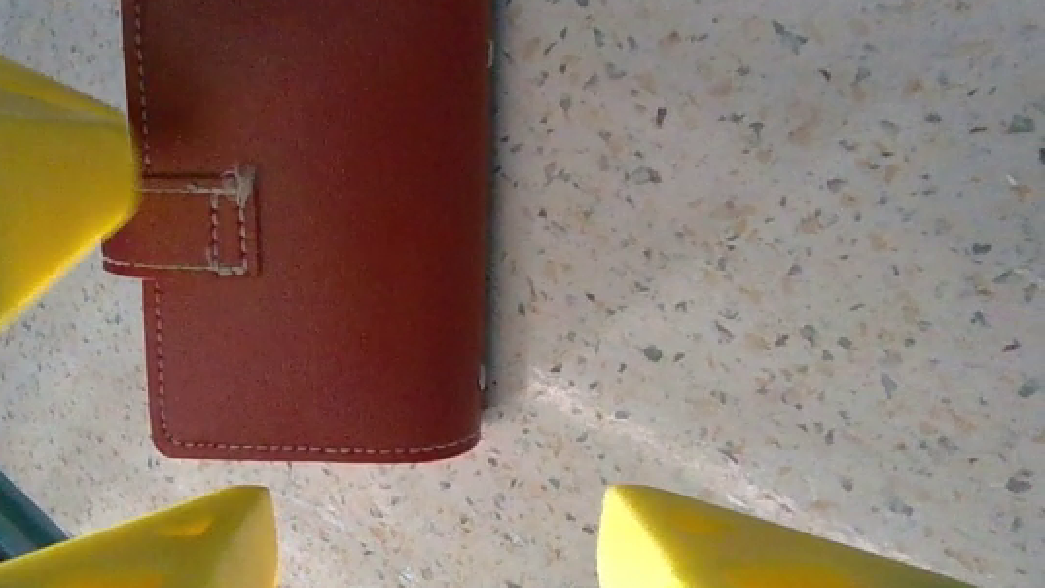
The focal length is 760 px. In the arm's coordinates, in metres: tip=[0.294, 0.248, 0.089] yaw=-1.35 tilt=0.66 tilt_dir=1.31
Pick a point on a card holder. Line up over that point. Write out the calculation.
Card holder: at (327, 191)
Spot straight below the gripper: (653, 350)
Gap right in the image ~ -0.058 m
Gap up in the image ~ 0.033 m
Image right, in the arm's axes = (cos(yaw), sin(yaw)) = (cos(-1.35), sin(-1.35)) = (0.219, -0.976)
Image up, in the arm's axes = (-sin(yaw), cos(yaw)) = (0.976, 0.219)
Move = gap right * image right + gap up * image up = -0.058 * (0.219, -0.976) + 0.033 * (0.976, 0.219) = (0.020, 0.064) m
Goal = tip + move = (0.294, 0.248) + (0.020, 0.064) = (0.314, 0.312) m
Distance to move = sqrt(0.020**2 + 0.064**2) = 0.067 m
Lined up before the move (within 0.02 m)? 0.067 >= 0.02, so no
